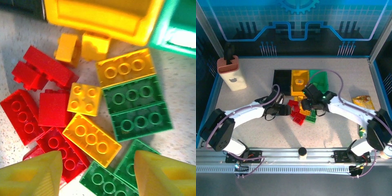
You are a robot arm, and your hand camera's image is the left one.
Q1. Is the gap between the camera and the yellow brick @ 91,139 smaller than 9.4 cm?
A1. No

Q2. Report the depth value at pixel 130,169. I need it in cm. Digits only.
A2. 17.9

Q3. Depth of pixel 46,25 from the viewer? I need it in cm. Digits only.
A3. 22.3

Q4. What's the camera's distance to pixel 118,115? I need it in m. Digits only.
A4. 0.184

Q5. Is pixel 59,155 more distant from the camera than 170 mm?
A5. No

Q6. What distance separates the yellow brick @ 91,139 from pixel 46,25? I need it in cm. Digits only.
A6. 16.8

